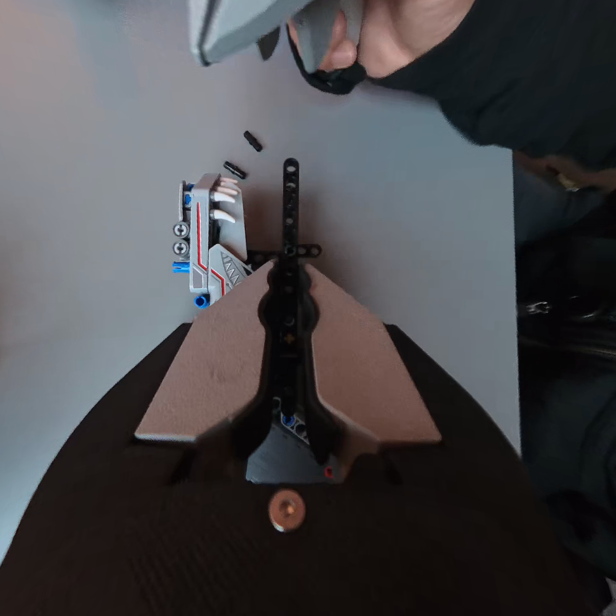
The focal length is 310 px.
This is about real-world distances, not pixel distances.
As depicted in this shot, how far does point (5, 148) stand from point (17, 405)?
0.162 m

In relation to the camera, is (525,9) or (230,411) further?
(525,9)

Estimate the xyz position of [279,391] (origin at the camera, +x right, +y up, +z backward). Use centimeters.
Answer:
(-1.3, -3.6, -13.5)

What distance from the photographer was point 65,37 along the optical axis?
203 millimetres

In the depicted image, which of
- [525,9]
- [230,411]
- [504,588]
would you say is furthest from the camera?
[525,9]

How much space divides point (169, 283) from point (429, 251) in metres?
0.185

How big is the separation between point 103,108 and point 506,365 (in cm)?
33.6

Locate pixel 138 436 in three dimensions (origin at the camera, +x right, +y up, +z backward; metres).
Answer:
(-0.036, -0.027, -0.064)

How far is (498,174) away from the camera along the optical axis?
25.7 centimetres

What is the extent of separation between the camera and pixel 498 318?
0.772ft

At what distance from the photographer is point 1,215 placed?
0.177 meters

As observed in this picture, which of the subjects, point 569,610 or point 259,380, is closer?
point 569,610

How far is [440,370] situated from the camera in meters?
0.083

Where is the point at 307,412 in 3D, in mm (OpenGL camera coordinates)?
(0, -26, -77)

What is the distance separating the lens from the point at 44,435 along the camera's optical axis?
0.542ft

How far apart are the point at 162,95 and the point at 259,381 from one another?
0.237 m

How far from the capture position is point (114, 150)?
19.8 cm

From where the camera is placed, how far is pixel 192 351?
0.275ft

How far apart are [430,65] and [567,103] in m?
0.106

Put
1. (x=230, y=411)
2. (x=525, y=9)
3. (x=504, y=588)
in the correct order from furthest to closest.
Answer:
(x=525, y=9) → (x=230, y=411) → (x=504, y=588)

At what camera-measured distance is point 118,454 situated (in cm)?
6.0

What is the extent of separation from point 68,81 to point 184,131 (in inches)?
3.35
